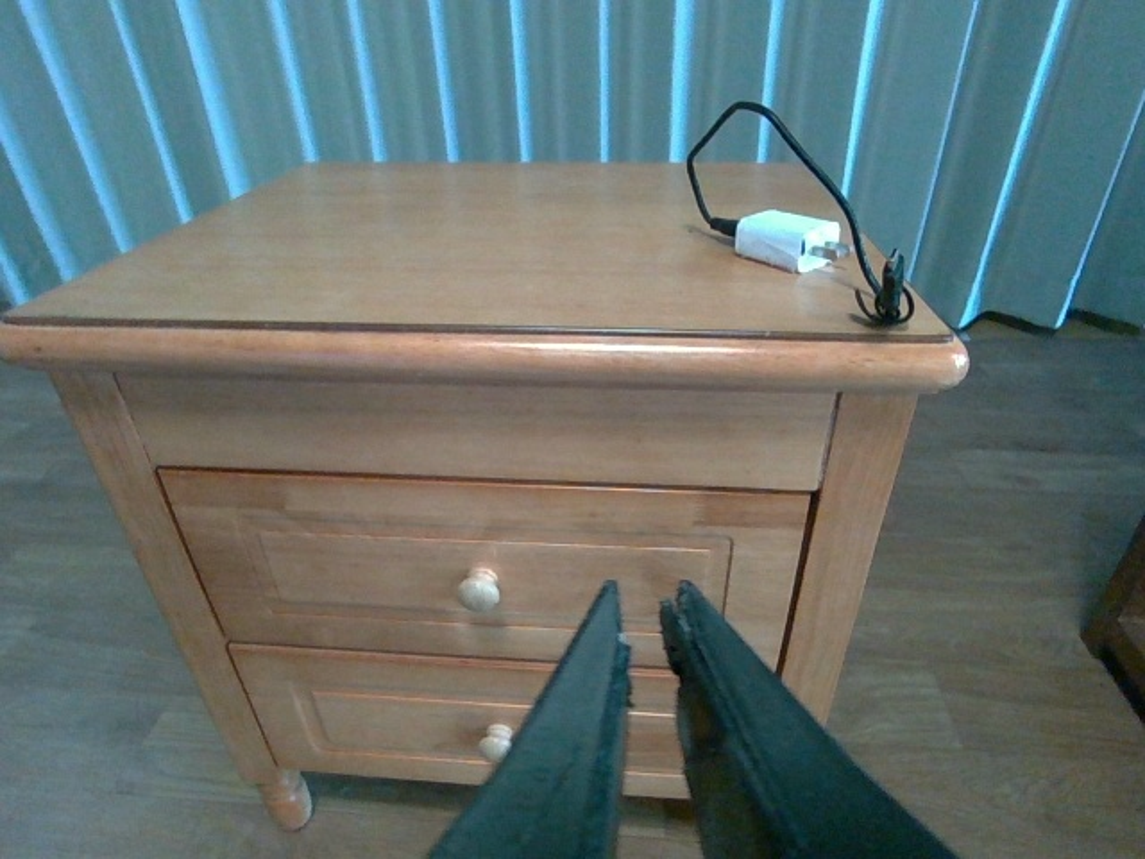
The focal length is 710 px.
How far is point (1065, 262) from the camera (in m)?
1.359
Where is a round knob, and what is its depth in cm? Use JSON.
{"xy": [478, 591], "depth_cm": 41.1}
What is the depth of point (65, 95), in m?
1.287
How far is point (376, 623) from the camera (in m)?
0.462
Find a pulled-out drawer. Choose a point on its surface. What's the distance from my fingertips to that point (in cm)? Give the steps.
Where the fingertips would meet: pixel (629, 598), depth: about 10.0 cm
Pulled-out drawer: pixel (312, 562), depth: about 43.6 cm
Forward = object depth - fingertip depth = 43.6 - 10.0 = 33.6 cm
Right of the fingertips: about -16.9 cm
Down from the fingertips: about 5.4 cm
Distance = sqrt(forward^2 + right^2 + down^2) = sqrt(33.6^2 + (-16.9)^2 + 5.4^2) = 38.0 cm
